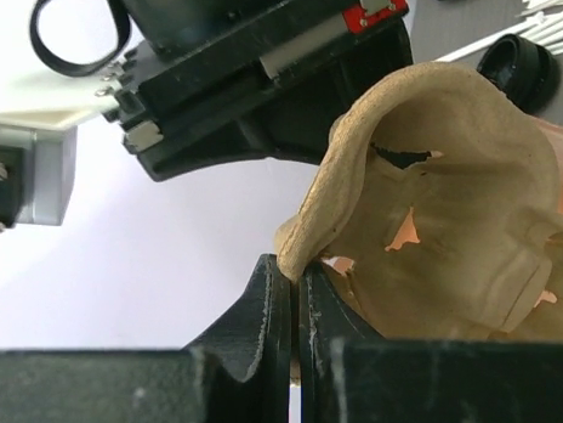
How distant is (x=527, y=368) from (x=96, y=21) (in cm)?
74.3

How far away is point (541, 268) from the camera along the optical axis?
0.553ft

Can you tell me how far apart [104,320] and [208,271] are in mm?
160

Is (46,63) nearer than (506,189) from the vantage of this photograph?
No

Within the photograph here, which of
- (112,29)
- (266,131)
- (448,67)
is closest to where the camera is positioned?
(448,67)

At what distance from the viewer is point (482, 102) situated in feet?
0.435

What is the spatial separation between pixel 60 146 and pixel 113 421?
15.2 centimetres

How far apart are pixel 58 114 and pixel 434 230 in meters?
0.135

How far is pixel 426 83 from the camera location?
0.402ft

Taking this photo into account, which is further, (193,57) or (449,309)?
(449,309)

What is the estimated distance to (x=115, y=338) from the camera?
0.699 m

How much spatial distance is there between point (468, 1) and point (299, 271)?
28.81 inches

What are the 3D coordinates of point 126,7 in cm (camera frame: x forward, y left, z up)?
(15.2, 4.9, 6.5)

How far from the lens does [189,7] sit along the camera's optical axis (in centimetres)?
14.1

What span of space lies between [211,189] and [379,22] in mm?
606

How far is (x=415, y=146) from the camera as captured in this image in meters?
0.153

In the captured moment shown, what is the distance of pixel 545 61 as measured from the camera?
0.518m

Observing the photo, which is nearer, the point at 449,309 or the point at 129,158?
the point at 449,309

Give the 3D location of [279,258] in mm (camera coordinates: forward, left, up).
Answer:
(126, 0, -12)

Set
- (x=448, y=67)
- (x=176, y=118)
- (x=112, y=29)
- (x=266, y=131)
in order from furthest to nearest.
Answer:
(x=112, y=29) > (x=266, y=131) > (x=176, y=118) > (x=448, y=67)

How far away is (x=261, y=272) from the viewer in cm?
12.4

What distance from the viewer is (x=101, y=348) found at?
2.270ft

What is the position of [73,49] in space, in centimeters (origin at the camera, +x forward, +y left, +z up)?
(65.9, 28.4, 22.2)
